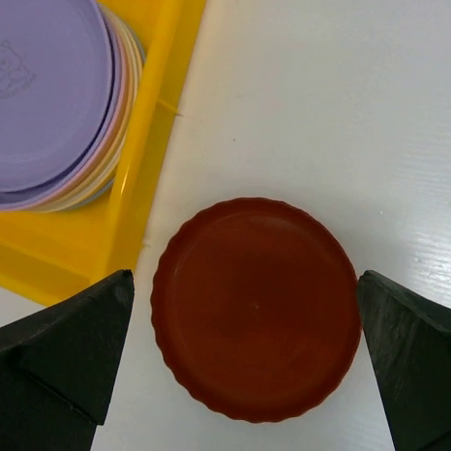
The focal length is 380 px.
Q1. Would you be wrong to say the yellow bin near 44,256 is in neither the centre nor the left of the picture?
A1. Yes

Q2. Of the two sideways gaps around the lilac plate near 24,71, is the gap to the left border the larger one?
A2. No

